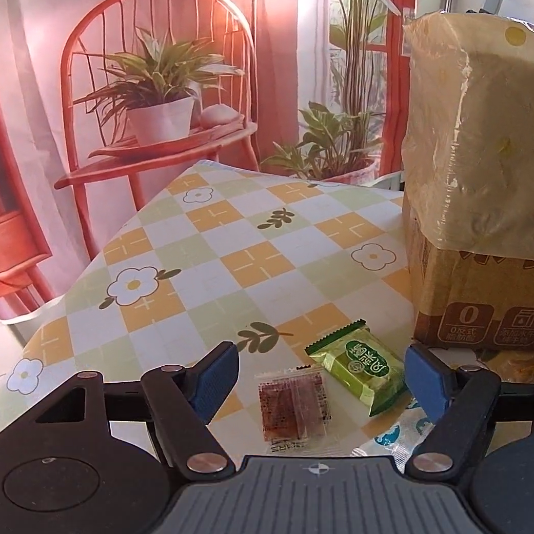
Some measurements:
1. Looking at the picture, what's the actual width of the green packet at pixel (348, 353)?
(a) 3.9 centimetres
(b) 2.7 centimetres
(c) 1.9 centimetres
a
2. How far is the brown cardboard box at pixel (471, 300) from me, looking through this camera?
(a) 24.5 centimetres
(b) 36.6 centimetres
a
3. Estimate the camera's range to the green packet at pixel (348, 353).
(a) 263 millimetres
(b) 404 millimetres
a
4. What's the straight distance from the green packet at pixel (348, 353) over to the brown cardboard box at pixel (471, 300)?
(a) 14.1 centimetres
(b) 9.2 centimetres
b
